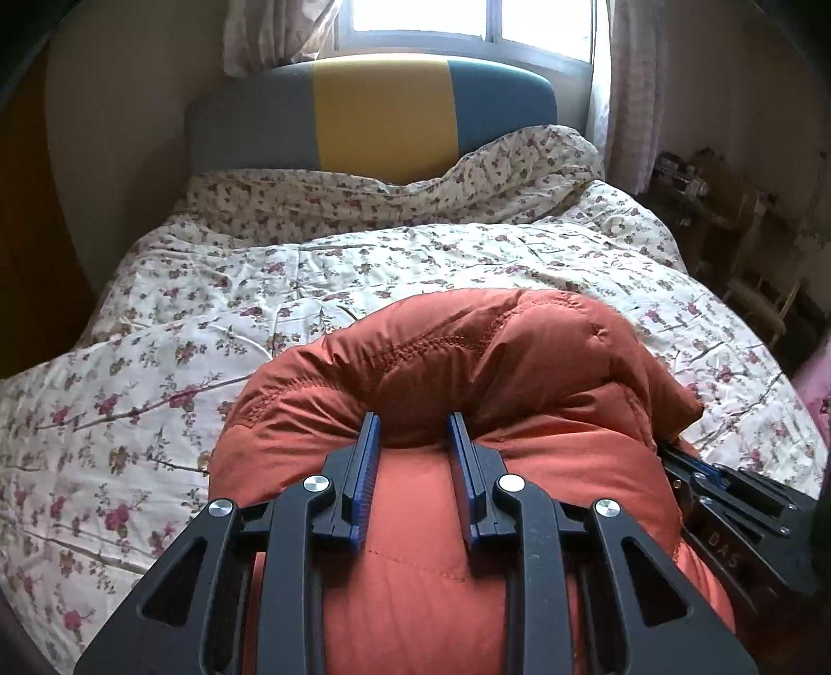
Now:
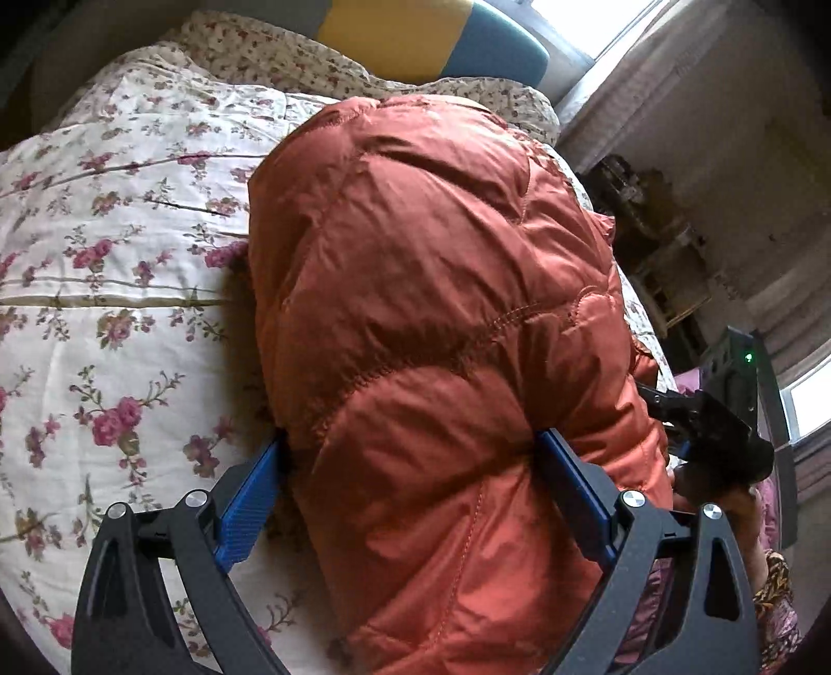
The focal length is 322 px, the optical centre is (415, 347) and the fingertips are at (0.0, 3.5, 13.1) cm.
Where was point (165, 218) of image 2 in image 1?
[165, 482]
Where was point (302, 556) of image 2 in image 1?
out of view
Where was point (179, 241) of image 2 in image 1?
[178, 512]
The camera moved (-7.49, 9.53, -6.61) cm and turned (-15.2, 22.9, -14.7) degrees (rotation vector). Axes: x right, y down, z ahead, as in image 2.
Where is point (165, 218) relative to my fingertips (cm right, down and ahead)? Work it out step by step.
In image 1: (165, 482)
Lens distortion: too large to triangulate
Estimated depth ≈ 15.7 cm
Right of the camera ≈ -17.1 cm
Down from the camera ≈ -8.8 cm
Offset = (right, down, depth) − fingertips = (-17.1, -8.8, 15.7) − (0.0, 3.5, 13.1) = (-17.1, -12.3, 2.6) cm
Between the fingers? no
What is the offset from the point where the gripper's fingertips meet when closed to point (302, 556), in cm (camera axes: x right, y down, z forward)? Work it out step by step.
In image 1: out of view, so can't triangulate
Estimated depth ≈ 12.0 cm
Right of the camera ≈ -5.3 cm
Down from the camera ≈ 9.7 cm
Offset = (right, down, depth) − fingertips = (-5.3, 9.7, 12.0) − (0.0, 3.5, 13.1) = (-5.3, 6.2, -1.1) cm
Between the fingers? no
